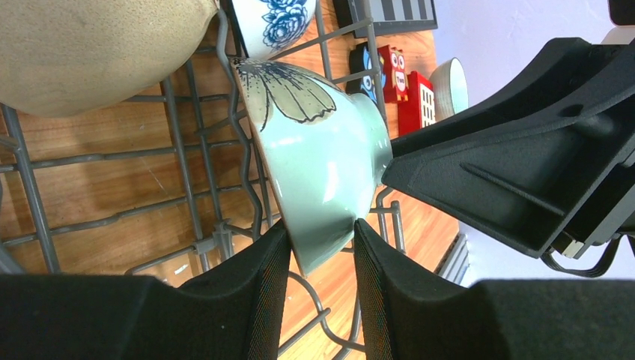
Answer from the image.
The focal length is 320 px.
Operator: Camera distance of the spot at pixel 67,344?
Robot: Its depth is about 0.030 m.
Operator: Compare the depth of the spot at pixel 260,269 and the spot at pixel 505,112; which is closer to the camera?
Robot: The spot at pixel 260,269 is closest.
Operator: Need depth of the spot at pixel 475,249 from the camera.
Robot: 0.740 m from the camera.
